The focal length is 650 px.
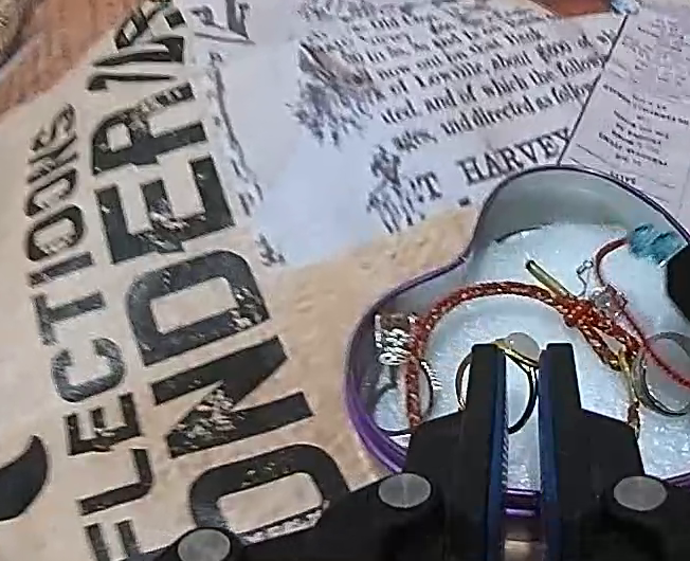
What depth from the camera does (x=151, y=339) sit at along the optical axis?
0.604 ft

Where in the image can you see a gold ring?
(514, 357)

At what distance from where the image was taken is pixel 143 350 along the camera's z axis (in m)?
0.183

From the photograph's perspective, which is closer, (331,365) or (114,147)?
(331,365)

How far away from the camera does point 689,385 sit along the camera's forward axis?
0.140m

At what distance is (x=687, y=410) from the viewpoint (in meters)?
0.137

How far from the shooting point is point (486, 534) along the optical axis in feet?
0.238

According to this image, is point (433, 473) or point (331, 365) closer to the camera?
point (433, 473)

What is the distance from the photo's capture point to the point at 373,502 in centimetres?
8.0

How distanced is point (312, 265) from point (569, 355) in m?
0.096

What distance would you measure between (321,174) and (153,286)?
0.207ft

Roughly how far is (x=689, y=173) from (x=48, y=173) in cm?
22.6

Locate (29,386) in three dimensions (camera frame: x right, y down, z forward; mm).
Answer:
(-95, 33, 174)

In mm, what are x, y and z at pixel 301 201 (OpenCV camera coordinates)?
(-14, -24, 202)

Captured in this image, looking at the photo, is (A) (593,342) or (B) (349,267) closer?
(A) (593,342)

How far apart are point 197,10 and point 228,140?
0.454 ft

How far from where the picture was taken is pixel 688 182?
20.1 cm

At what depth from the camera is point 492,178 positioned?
0.682 ft
